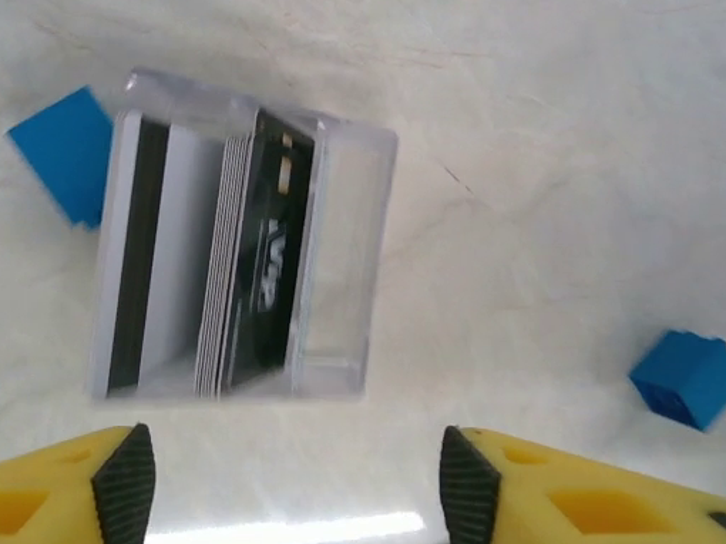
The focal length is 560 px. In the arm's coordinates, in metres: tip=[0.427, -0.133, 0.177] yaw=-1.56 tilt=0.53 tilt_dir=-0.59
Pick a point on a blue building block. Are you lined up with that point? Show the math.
Blue building block: at (688, 378)
Where the gripper would land: (205, 350)
Offset right in the image ≈ 0.253 m
Offset up in the image ≈ -0.040 m
Image right, in the arm's axes = (cos(yaw), sin(yaw)) = (cos(-1.56), sin(-1.56)) = (0.011, -1.000)
Image up, in the arm's axes = (-sin(yaw), cos(yaw)) = (1.000, 0.011)
Move = offset right × image right + offset up × image up = 0.253 × (0.011, -1.000) + (-0.040) × (1.000, 0.011) = (-0.037, -0.253) m
Target = tip + move = (0.427, -0.133) + (-0.037, -0.253) = (0.390, -0.386) m
Distance to move = √((-0.037)² + (-0.253)²) = 0.256 m
Lined up (within 0.02 m)? 0.256 ≥ 0.02, so no
